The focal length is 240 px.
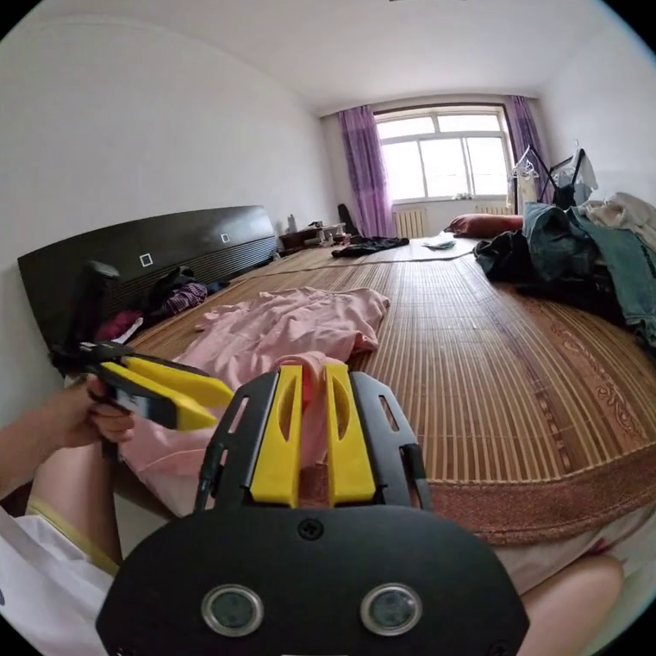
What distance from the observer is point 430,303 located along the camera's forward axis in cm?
88.0

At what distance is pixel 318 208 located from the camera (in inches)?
200.71

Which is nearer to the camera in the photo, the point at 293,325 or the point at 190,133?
the point at 293,325

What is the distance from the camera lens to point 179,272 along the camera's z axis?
1.66 m

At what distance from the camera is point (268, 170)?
11.486 feet

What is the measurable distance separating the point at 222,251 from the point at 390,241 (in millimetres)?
1866

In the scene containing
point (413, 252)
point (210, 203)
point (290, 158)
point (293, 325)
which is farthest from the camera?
point (290, 158)

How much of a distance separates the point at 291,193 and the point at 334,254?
2.73m

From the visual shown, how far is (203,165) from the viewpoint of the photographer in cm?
235.6

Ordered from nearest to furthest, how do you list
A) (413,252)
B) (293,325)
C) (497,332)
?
(497,332) < (293,325) < (413,252)

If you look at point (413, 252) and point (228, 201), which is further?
point (228, 201)

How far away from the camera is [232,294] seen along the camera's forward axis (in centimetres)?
160.6

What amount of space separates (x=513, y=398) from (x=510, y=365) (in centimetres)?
11.4

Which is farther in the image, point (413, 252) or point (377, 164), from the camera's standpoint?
point (377, 164)

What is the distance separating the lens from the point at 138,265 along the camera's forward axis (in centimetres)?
168.6

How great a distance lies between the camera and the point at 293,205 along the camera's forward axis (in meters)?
4.18

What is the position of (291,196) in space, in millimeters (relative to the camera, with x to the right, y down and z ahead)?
(-646, -2451, 4126)

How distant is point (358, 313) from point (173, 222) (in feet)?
7.33

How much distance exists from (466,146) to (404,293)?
21.001ft

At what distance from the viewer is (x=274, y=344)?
736 millimetres

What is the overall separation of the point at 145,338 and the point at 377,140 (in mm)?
6483

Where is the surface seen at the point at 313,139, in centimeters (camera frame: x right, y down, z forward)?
(-28.8, -448.6, 479.9)

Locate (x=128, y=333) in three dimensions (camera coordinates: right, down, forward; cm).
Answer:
(-118.9, 2.2, 115.8)
